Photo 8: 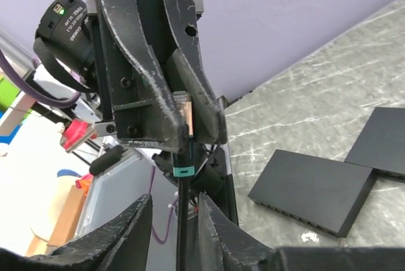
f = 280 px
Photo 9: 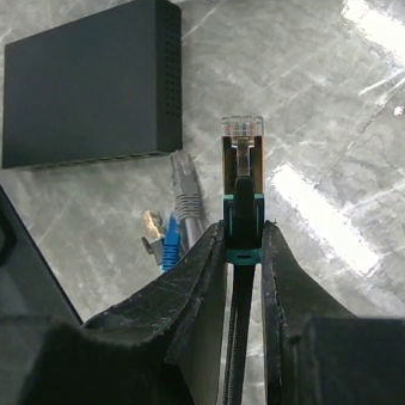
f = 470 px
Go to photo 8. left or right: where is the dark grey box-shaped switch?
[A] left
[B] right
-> B
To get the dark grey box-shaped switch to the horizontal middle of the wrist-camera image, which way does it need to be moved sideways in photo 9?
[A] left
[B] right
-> B
